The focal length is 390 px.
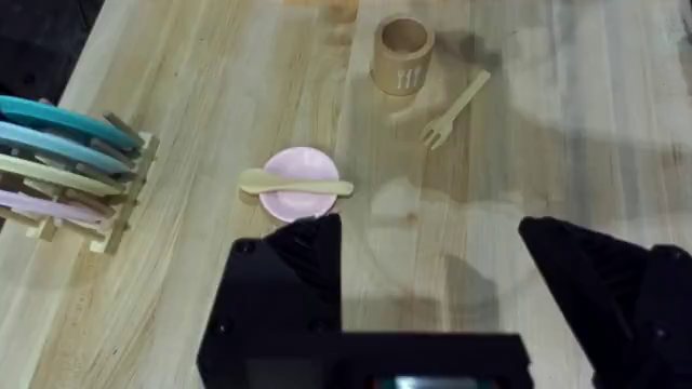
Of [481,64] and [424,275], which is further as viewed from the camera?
[481,64]

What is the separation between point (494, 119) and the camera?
1.351 ft

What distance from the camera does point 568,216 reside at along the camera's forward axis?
0.372 meters

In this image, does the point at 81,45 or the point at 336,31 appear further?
the point at 81,45

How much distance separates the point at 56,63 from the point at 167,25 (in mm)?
1482

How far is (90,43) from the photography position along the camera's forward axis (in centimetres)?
47.1

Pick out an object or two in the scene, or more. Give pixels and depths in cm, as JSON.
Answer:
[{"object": "pale wooden utensil", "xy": [296, 186], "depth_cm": 37.8}]

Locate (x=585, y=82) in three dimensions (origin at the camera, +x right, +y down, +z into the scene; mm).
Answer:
(261, -125, 423)

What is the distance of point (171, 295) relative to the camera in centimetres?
36.1

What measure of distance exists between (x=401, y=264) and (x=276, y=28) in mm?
311

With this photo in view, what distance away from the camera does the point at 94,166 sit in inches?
13.15

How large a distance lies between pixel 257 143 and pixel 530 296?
0.985 feet

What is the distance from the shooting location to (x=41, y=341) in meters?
0.351

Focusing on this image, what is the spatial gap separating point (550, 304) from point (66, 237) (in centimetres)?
45.7

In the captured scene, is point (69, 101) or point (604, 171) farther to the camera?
point (69, 101)

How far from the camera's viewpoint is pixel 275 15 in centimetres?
47.3

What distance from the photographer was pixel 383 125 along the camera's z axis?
41.4cm

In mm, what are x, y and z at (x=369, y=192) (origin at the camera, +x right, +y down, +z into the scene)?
(26, -6, 388)
